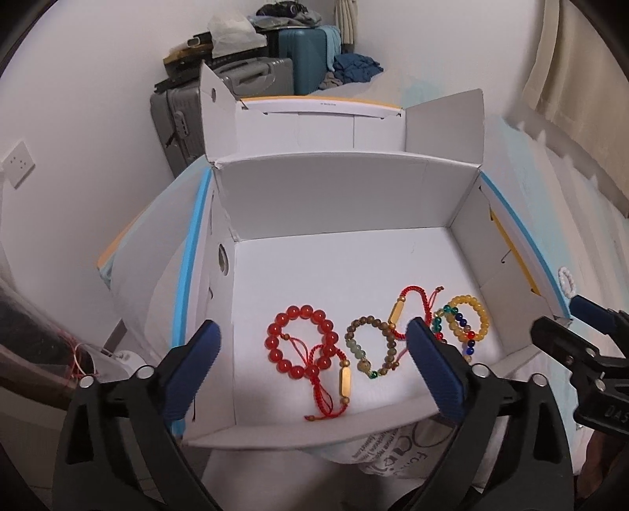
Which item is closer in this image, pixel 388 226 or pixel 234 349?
pixel 234 349

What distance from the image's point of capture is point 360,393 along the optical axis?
0.680 feet

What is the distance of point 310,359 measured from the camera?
0.737ft

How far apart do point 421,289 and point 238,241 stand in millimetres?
241

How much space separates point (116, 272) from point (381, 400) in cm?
42.4

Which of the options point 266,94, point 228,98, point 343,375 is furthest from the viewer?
point 266,94

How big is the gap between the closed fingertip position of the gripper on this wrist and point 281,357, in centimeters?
11.7

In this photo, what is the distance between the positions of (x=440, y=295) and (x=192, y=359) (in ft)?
0.93

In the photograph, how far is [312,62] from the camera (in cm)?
71.6

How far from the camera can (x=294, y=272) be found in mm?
285

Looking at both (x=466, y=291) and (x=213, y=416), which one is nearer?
(x=213, y=416)

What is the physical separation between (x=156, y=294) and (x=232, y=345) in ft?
0.47

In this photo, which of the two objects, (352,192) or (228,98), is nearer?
(352,192)

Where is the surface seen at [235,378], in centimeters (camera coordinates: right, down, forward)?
(-7.6, 12.0, 21.1)

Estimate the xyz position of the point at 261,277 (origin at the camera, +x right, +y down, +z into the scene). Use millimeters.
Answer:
(-60, 22, 279)

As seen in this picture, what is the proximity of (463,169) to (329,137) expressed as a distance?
0.874 feet

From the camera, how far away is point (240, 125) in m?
0.39

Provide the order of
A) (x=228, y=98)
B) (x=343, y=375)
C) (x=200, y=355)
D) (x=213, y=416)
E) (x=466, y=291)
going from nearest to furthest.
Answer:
1. (x=200, y=355)
2. (x=213, y=416)
3. (x=343, y=375)
4. (x=466, y=291)
5. (x=228, y=98)

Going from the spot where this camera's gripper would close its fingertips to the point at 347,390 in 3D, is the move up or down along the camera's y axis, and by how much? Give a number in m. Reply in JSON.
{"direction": "down", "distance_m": 0.092}

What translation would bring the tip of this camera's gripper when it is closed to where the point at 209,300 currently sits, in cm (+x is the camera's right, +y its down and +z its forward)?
(-8.4, 0.0, 5.5)

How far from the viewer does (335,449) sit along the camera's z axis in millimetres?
196

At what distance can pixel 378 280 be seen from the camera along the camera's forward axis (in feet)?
0.93

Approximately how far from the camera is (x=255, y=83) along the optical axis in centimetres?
56.9

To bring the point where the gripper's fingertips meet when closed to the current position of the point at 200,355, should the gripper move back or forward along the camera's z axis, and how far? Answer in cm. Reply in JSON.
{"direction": "back", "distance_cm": 4.3}

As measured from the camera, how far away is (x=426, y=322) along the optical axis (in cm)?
24.9

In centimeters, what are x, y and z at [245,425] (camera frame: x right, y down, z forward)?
(-6.3, 15.7, 18.1)

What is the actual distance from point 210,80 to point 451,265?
39.2cm
